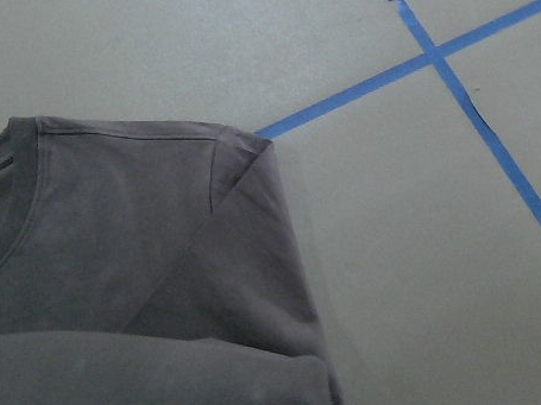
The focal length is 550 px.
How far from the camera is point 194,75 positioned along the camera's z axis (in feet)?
1.305

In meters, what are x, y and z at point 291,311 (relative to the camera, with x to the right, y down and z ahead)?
(0.013, 0.068, 0.343)

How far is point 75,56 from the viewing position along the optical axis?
1.341 feet

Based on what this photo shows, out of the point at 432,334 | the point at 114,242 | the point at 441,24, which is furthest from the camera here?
the point at 441,24

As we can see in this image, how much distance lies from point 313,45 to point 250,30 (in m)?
0.049

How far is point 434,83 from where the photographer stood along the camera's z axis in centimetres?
38.3

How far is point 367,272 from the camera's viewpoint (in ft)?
1.142

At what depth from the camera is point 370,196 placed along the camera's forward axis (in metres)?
0.362

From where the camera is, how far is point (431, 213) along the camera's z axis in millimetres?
356

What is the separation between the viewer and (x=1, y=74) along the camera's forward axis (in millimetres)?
408

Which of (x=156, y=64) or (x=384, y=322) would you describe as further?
(x=156, y=64)

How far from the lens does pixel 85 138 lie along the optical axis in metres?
0.387

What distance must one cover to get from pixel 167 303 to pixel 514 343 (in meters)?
0.213

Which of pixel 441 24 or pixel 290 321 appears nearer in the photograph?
pixel 290 321

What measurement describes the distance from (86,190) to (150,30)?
131mm

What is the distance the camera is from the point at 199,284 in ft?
1.154

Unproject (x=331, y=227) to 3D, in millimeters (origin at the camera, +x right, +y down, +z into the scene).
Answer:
(40, 16, 358)

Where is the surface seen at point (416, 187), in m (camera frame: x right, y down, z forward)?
(0.097, -0.010, 0.362)

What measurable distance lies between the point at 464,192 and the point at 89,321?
0.831ft

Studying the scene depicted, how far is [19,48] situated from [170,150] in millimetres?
149

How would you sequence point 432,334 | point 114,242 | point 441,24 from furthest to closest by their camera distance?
point 441,24, point 114,242, point 432,334

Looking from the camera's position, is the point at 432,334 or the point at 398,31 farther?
the point at 398,31

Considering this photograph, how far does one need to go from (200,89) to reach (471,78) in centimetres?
19.3
